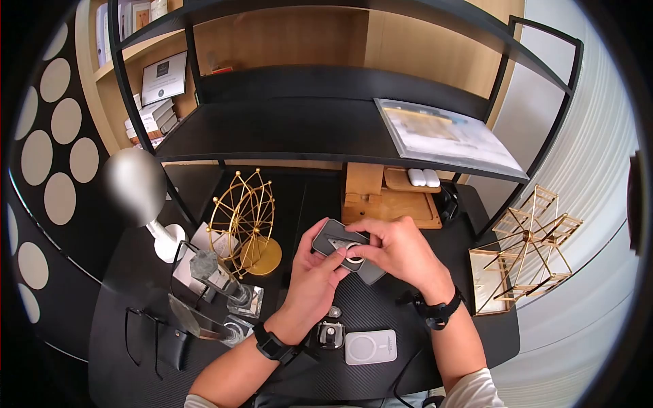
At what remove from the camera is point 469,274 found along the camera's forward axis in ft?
1.338

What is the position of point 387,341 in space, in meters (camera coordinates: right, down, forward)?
(0.113, 0.256, 0.314)

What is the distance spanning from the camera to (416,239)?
25.1 centimetres

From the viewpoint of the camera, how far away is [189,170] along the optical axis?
90.1 cm

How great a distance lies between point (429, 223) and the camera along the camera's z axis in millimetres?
509

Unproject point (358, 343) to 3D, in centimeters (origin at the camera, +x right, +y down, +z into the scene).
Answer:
(5.8, 25.5, 31.3)

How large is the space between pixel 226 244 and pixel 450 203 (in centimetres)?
60.6

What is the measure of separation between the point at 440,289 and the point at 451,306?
0.127 ft

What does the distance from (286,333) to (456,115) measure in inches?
22.91

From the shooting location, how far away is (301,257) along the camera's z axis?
311mm

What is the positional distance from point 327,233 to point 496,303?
0.460 meters

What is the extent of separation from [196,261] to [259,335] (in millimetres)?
137

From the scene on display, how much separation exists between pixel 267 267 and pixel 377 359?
0.296 meters

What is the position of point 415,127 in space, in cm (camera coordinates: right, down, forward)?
(16.4, -14.0, 34.4)

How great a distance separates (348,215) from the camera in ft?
1.697

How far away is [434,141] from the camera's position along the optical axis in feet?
1.008

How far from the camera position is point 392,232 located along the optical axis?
25.3cm

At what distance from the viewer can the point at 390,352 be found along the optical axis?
299 mm
